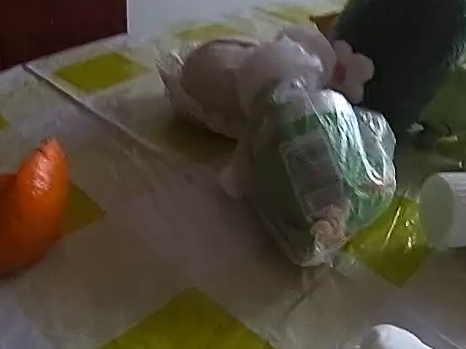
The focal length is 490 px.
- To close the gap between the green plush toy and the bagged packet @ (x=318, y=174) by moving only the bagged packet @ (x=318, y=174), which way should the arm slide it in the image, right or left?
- right
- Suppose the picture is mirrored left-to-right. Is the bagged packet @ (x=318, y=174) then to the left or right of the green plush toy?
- right
